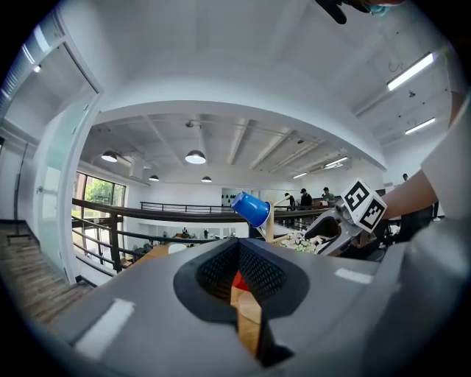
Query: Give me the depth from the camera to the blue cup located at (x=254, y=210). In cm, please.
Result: Roughly 24.0 centimetres.
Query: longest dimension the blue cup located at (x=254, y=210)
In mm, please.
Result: Around 86 millimetres, longest side.
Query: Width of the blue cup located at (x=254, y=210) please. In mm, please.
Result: Maybe 54 millimetres.
